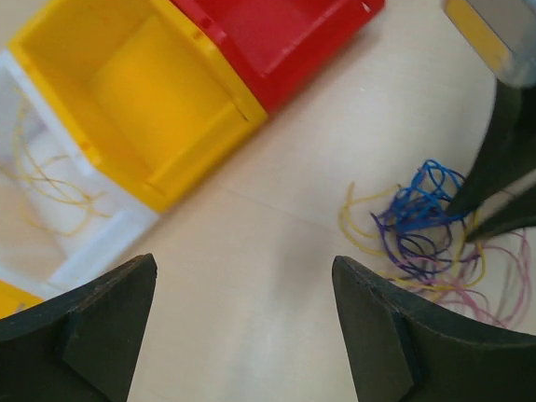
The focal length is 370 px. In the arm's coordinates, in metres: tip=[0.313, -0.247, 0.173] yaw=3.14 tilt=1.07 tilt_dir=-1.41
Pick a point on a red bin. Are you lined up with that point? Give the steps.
Red bin: pixel (276, 37)
Where the gripper would land if lowered straight down: (304, 270)
Error right in the image ≈ -0.015 m
Error up in the image ≈ 0.203 m
Image right, in the arm's axes = (cos(yaw), sin(yaw)) = (cos(3.14), sin(3.14)) = (-1.000, 0.002)
Image up, in the arm's axes = (-sin(yaw), cos(yaw)) = (-0.002, -1.000)
Move = error right * image right + error up * image up = -0.015 * (-1.000, 0.002) + 0.203 * (-0.002, -1.000) = (0.015, -0.203) m
New position = tip + move = (0.313, -0.247) + (0.015, -0.203) = (0.328, -0.450) m
Distance to move = sqrt(0.015^2 + (-0.203)^2) = 0.204 m
Lined up (within 0.02 m)? 0.204 >= 0.02, so no
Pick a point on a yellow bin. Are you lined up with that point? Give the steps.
Yellow bin: pixel (145, 93)
Where the gripper would land if lowered straight down: (304, 270)
Error right in the image ≈ -0.142 m
Error up in the image ≈ 0.169 m
Image right, in the arm's axes = (cos(yaw), sin(yaw)) = (cos(3.14), sin(3.14)) = (-1.000, 0.002)
Image up, in the arm's axes = (-sin(yaw), cos(yaw)) = (-0.002, -1.000)
Move = error right * image right + error up * image up = -0.142 * (-1.000, 0.002) + 0.169 * (-0.002, -1.000) = (0.142, -0.169) m
New position = tip + move = (0.313, -0.247) + (0.142, -0.169) = (0.455, -0.416) m
Distance to move = sqrt(0.142^2 + (-0.169)^2) = 0.221 m
Lined up (within 0.02 m)? 0.221 >= 0.02, so no
